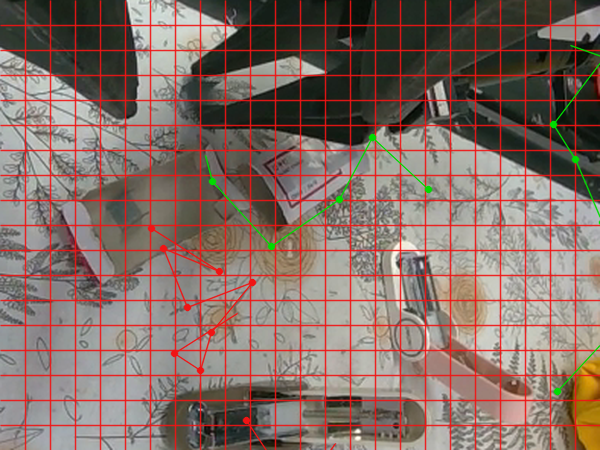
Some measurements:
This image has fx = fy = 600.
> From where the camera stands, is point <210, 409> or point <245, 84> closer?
point <210, 409>
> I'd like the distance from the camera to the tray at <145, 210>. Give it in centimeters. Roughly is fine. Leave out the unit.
26
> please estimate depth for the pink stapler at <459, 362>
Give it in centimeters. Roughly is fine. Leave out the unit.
32
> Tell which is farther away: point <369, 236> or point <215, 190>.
point <369, 236>
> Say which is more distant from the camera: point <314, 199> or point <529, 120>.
point <529, 120>
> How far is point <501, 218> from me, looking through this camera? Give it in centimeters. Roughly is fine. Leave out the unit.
43
